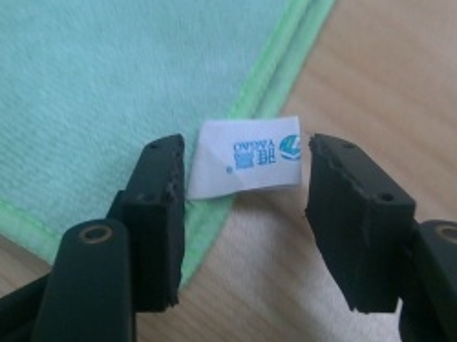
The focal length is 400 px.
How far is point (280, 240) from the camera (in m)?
0.115
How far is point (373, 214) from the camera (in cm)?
6.9
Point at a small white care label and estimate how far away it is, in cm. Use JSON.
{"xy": [247, 150], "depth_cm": 9.7}
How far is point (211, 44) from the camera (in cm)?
13.8
